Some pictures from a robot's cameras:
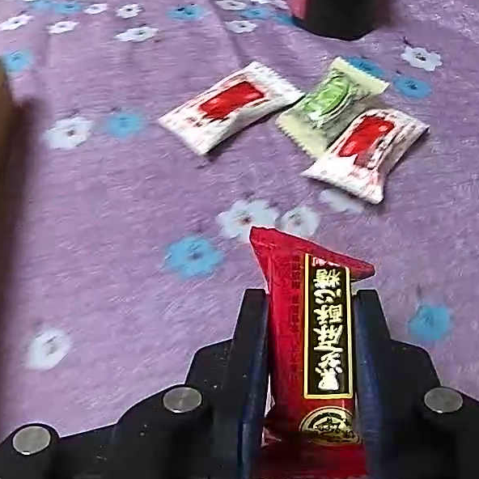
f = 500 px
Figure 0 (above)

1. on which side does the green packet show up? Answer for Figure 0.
right
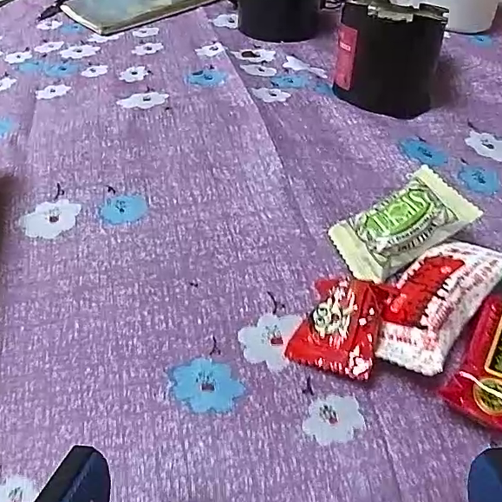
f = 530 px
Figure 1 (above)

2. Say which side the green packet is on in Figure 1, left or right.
right
